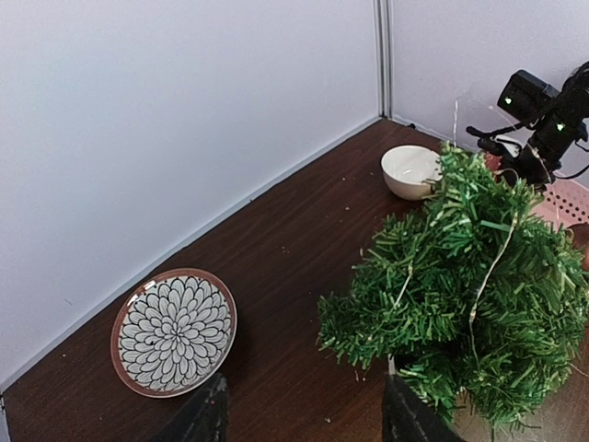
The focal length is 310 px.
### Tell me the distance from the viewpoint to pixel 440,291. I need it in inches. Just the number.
6.9

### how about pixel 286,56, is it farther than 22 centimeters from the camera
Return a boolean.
True

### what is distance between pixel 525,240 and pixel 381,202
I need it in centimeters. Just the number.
42.7

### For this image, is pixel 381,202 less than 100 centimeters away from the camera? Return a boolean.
True

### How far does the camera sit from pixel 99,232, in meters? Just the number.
0.447

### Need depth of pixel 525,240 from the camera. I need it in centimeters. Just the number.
12.7

